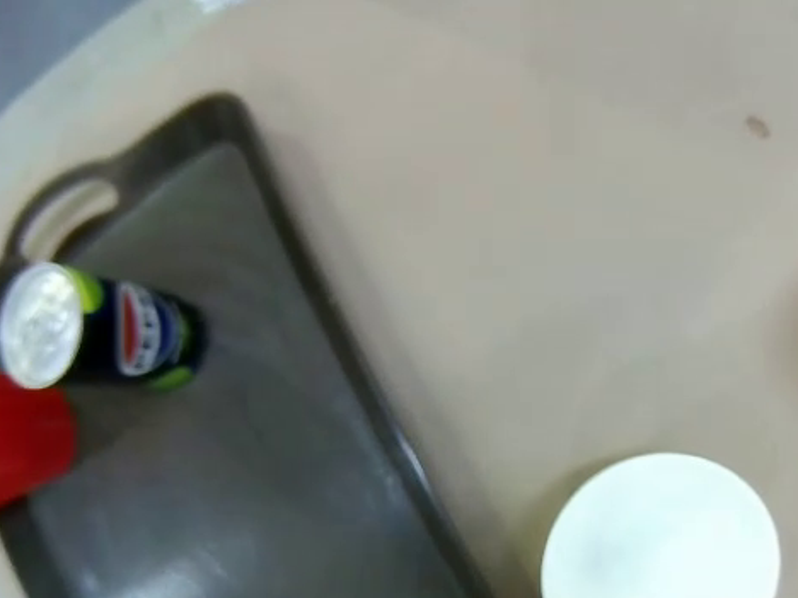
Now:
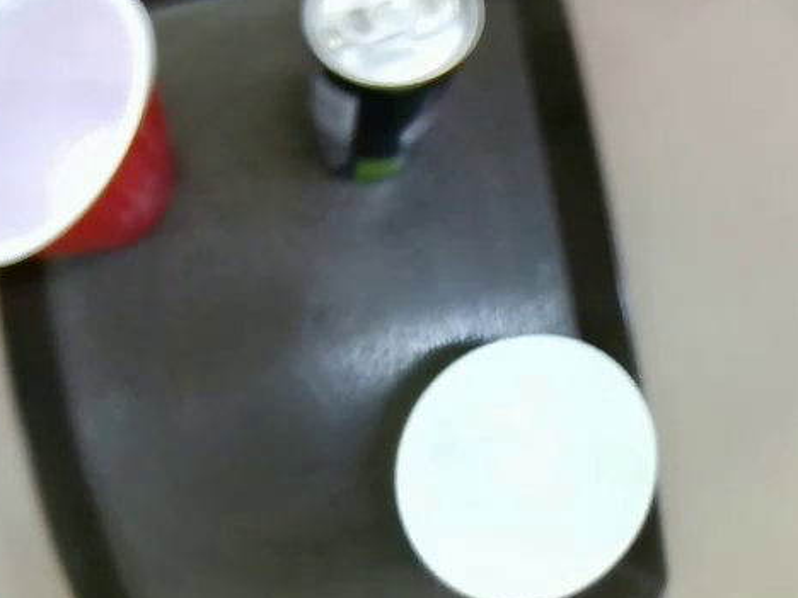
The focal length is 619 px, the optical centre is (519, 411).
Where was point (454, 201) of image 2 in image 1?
[249, 375]
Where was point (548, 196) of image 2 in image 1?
[323, 339]
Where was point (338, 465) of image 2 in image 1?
out of view
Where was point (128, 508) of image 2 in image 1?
out of view
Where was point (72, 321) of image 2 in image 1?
[52, 529]
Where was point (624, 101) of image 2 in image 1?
[377, 211]
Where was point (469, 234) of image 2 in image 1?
[268, 398]
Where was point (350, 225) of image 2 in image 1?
[184, 420]
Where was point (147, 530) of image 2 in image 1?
out of view
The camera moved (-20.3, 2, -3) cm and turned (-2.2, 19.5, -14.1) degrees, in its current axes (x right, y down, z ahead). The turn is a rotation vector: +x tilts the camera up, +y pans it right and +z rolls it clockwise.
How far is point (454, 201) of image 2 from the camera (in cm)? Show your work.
In image 1: (249, 375)
Lens distortion: too large to triangulate
Estimated depth: about 27.9 cm
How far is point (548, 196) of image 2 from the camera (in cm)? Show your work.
In image 1: (323, 339)
Lens distortion: too large to triangulate
Estimated depth: about 29.3 cm
